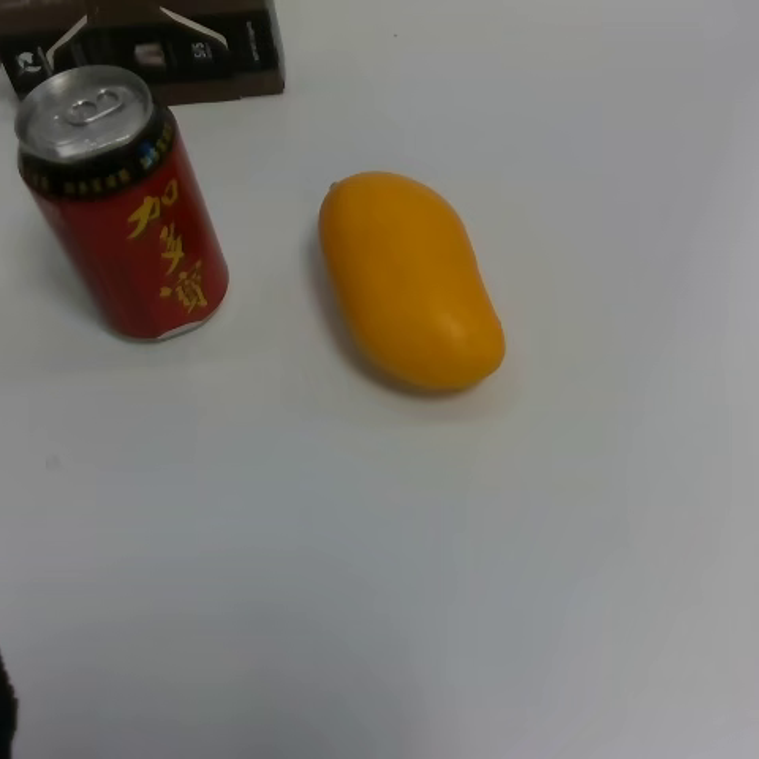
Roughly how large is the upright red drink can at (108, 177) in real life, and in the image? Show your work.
True size ≈ 12.0 cm
Edges: (70, 68), (164, 338)
Size in pixels = √((164 − 70)² + (338 − 68)²) = 286 px
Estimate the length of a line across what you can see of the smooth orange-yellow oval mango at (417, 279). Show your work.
True size ≈ 6.4 cm
Edges: (339, 309), (475, 258)
Size in pixels = √((475 − 339)² + (309 − 258)²) = 145 px
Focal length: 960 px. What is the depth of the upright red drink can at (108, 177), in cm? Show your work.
Distance = focal length × true size ÷ size in pixels = 960 × 12.0 ÷ 286 = 40.3 cm
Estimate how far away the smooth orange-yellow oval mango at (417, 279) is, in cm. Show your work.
Distance = focal length × true size ÷ size in pixels = 960 × 6.4 ÷ 145 = 42.4 cm
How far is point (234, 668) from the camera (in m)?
0.350
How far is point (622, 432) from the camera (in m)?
0.408
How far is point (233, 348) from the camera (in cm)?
44.5
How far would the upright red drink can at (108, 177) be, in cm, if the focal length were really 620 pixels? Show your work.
Distance = focal length × true size ÷ size in pixels = 620 × 12.0 ÷ 286 = 26.0 cm
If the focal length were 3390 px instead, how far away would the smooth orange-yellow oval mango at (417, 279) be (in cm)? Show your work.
Distance = focal length × true size ÷ size in pixels = 3390 × 6.4 ÷ 145 = 149.6 cm
